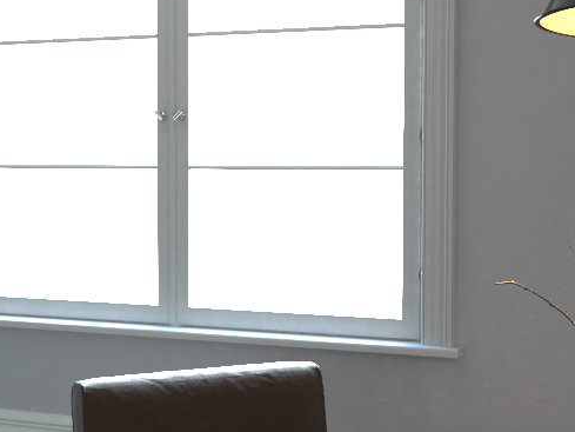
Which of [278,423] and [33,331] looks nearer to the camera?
[278,423]

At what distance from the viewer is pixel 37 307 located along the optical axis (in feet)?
16.0

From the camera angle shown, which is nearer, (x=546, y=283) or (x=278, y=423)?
(x=278, y=423)

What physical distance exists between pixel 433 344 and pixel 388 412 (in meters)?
0.34

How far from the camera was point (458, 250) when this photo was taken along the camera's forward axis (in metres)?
3.94

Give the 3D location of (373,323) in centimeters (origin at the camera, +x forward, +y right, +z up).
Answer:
(415, 34, -43)

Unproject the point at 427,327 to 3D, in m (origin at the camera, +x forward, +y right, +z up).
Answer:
(3.99, 0.54, -0.43)

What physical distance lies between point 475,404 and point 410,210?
0.79m

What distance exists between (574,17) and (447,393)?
2518 mm

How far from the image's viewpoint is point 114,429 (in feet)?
10.5

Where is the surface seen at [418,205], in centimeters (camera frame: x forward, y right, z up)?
(405, 51, 4)

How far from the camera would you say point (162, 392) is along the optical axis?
3290mm

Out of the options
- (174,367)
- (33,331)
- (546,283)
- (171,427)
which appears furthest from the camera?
(33,331)

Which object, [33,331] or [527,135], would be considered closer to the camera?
[527,135]

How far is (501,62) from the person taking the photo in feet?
12.6

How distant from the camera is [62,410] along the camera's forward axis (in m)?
4.79

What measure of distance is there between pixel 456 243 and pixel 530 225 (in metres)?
0.30

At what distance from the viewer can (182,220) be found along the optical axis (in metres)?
4.52

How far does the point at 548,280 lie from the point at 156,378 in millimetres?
1469

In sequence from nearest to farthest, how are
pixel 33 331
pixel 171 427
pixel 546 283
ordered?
pixel 171 427, pixel 546 283, pixel 33 331

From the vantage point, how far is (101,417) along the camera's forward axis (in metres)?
3.21

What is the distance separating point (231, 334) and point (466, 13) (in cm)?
160

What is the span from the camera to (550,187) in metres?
3.77
